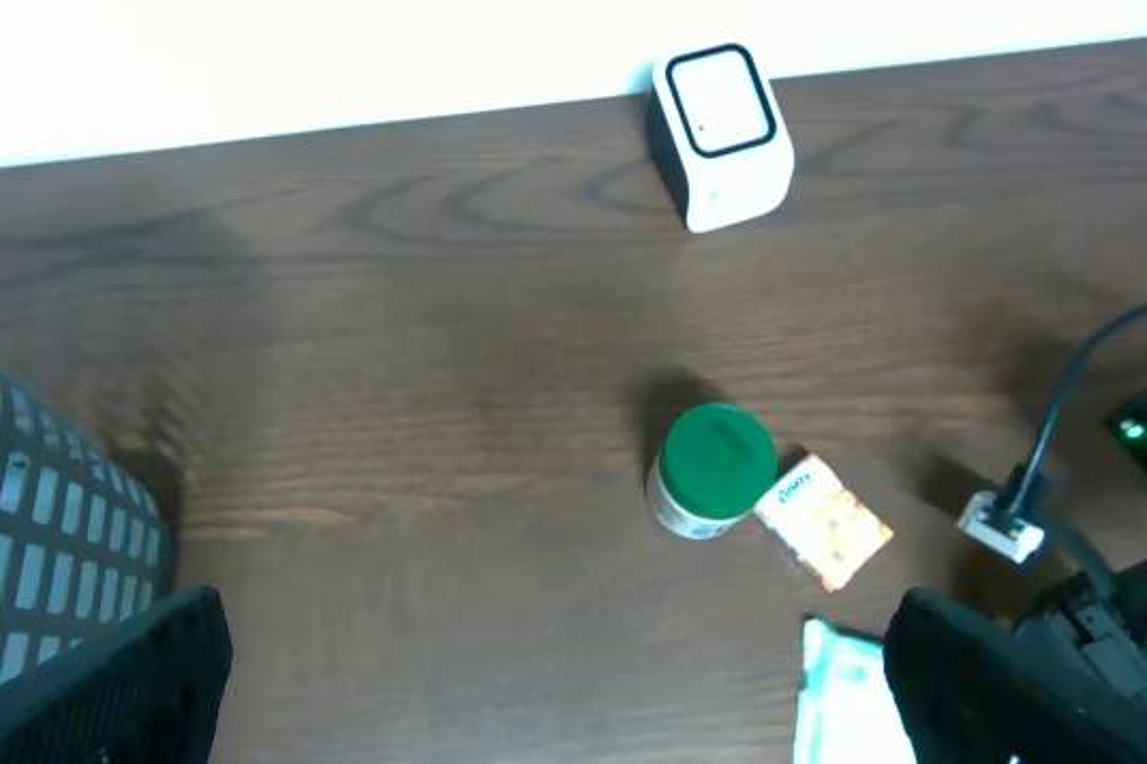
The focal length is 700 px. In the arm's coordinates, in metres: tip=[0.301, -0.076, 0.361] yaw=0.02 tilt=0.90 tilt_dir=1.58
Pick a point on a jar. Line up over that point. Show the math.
Jar: pixel (711, 476)
Spot straight below the gripper: (535, 689)
Gap right in the picture ≈ 0.099 m
Gap up in the picture ≈ 0.114 m
Picture right, in the arm's axes = (cos(yaw), sin(yaw)) = (cos(0.02), sin(0.02)) = (1.000, 0.020)
Picture up, in the arm's axes = (-sin(yaw), cos(yaw)) = (-0.020, 1.000)
Move = gap right · picture right + gap up · picture up = 0.099 · (1.000, 0.020) + 0.114 · (-0.020, 1.000) = (0.097, 0.116) m
Target = tip + move = (0.301, -0.076) + (0.097, 0.116) = (0.398, 0.040) m
Distance to move = √(0.097² + 0.116²) = 0.151 m
Lined up before moving (within 0.02 m)? 0.151 ≥ 0.02, so no
